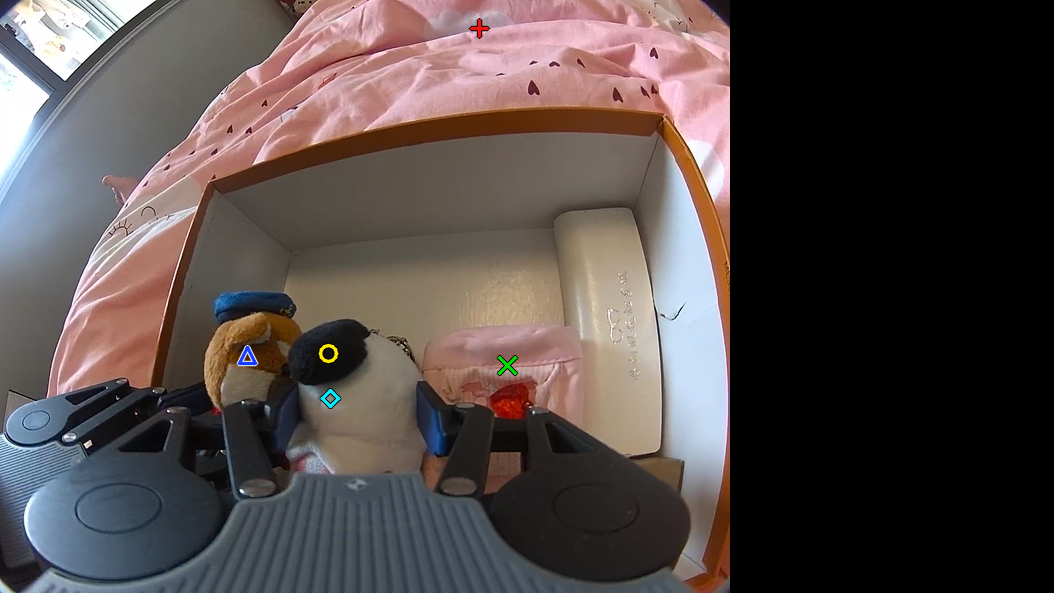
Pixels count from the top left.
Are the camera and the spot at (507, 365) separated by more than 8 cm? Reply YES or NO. YES
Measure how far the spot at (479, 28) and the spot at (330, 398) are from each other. My estimate is 49.8 cm.
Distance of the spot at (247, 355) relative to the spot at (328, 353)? They're about 5.3 cm apart.
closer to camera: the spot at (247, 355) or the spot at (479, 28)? The spot at (247, 355) is closer.
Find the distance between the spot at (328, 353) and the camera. The spot at (328, 353) sits about 13.0 cm away.
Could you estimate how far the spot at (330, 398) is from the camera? About 12.5 cm from the camera.
